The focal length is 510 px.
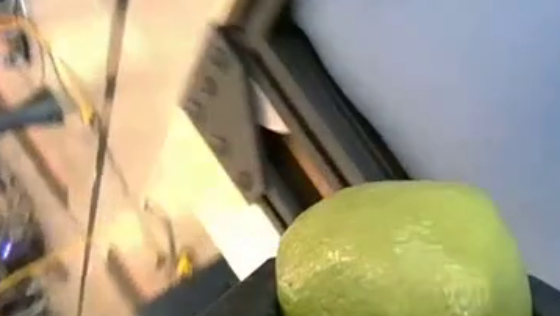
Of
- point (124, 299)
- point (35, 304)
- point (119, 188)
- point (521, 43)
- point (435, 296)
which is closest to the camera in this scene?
point (435, 296)

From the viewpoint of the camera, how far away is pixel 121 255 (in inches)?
134.55

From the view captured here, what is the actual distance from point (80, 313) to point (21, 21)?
87.49 inches

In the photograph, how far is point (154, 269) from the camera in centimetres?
305.2

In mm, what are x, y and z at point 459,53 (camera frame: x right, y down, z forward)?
(53, -31, 146)

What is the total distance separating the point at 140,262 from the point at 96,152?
2.324 feet

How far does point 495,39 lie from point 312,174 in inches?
3.83

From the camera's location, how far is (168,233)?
2709mm

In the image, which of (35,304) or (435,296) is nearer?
(435,296)

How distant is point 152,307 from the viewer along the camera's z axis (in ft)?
6.049

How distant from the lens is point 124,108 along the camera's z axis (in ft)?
8.165

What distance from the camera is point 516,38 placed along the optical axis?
131 millimetres

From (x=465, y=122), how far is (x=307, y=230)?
87mm

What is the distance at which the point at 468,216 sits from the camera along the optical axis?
81 millimetres

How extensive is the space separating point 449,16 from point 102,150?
9.847 ft

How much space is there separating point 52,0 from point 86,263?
82.81 inches

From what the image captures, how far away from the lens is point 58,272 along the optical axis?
4.305 metres

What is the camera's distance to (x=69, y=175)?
141.58 inches

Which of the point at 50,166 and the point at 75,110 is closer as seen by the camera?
the point at 75,110

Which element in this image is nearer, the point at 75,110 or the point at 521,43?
the point at 521,43

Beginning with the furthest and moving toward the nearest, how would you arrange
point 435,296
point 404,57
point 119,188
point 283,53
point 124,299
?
point 124,299, point 119,188, point 283,53, point 404,57, point 435,296

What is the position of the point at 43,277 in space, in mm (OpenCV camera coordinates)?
(-1969, 1015, 4462)

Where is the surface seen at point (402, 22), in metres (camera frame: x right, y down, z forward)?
(0.038, -0.042, 0.157)
